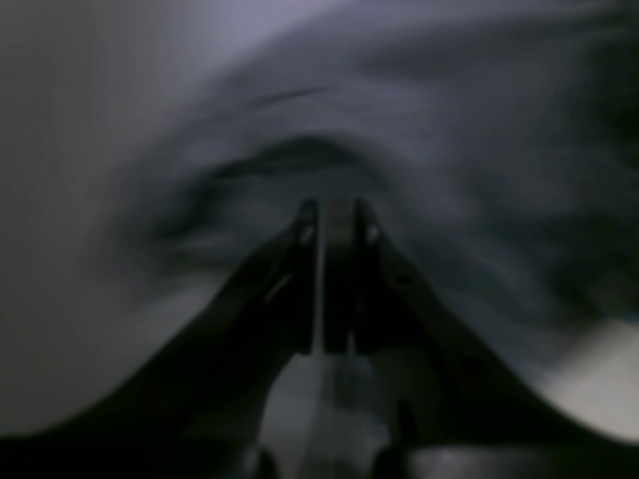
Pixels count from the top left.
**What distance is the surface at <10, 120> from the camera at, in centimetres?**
17.0

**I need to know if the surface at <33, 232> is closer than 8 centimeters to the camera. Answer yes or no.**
No

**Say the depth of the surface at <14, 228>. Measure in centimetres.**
16.8

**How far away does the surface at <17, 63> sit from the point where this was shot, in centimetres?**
17.1

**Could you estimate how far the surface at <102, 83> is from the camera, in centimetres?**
17.0

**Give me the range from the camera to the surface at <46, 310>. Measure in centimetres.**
16.4

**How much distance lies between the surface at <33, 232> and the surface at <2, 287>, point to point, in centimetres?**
2.8

